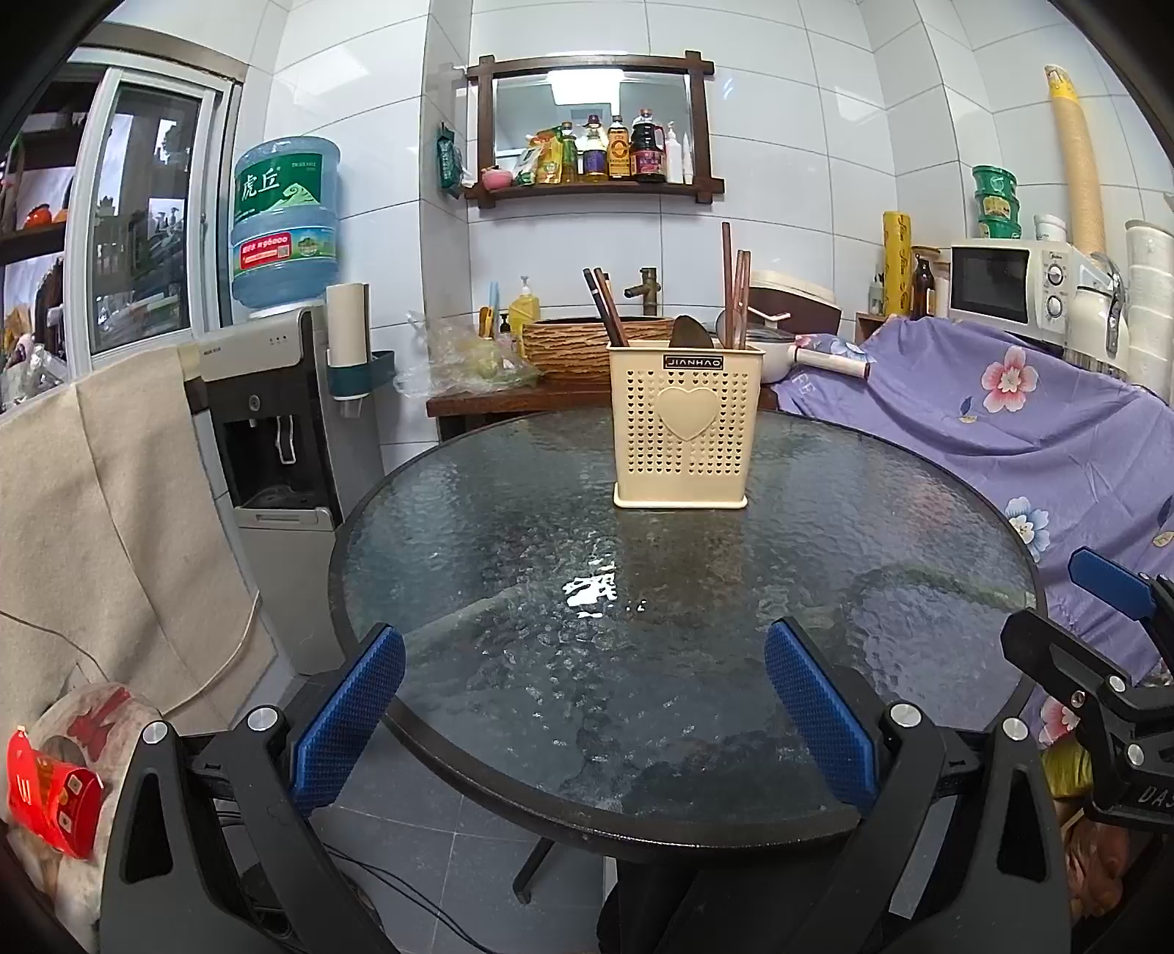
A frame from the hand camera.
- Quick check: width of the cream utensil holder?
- Around 5.1 in
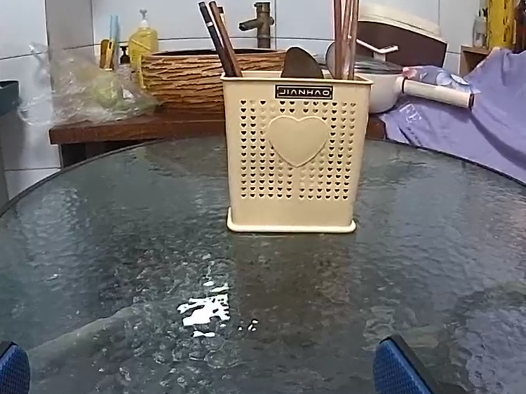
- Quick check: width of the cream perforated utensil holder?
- Around 5.1 in
